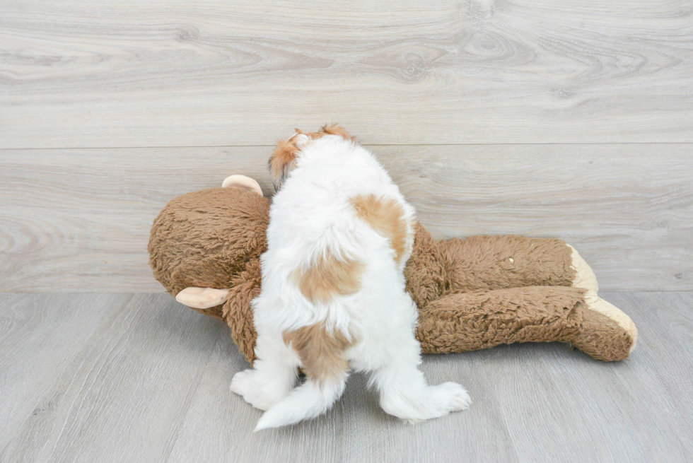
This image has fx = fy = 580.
40 inches: is the puppy at (336, 289) farther than that from the camera?
Answer: no
13 inches: is the brown plush toy farther than that from the camera?
Answer: yes
20 inches: is the spot at pixel (41, 221) farther than that from the camera?
Answer: yes
